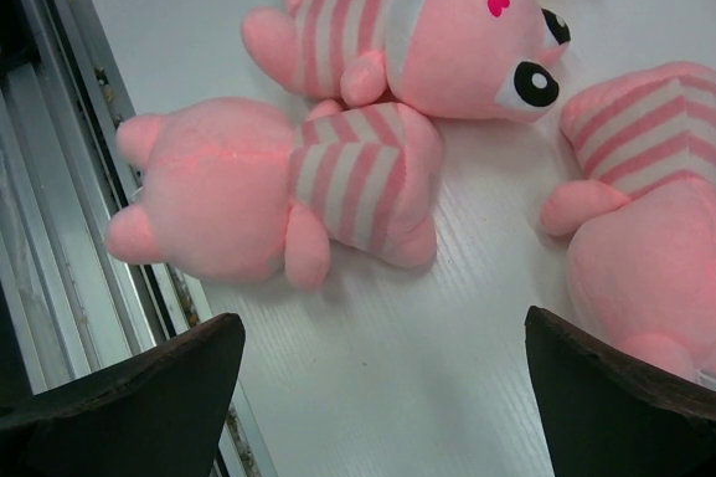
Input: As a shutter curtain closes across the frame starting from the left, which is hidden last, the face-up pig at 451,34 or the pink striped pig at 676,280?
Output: The pink striped pig.
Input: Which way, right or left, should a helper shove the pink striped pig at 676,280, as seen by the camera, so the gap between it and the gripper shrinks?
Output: Left.
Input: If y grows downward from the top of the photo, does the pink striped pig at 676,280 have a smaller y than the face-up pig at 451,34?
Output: No.
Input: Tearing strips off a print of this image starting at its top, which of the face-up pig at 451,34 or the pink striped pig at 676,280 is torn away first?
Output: The face-up pig.
